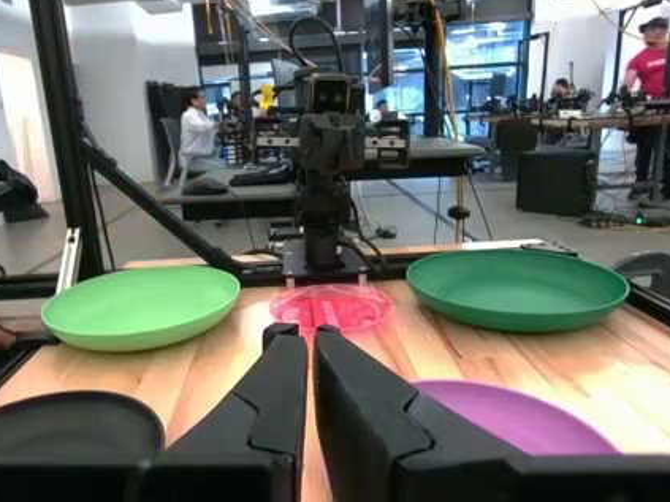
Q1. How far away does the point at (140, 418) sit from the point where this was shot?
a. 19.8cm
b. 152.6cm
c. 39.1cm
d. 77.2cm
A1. c

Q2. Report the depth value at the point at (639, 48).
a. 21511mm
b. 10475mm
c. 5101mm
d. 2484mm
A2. c

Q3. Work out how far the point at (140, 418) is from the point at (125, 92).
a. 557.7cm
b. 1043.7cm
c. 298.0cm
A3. a

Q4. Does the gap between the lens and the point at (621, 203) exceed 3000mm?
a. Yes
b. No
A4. a

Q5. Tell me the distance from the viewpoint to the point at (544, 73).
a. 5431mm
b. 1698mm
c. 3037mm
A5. a

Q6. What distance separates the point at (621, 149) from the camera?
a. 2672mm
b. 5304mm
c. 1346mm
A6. b

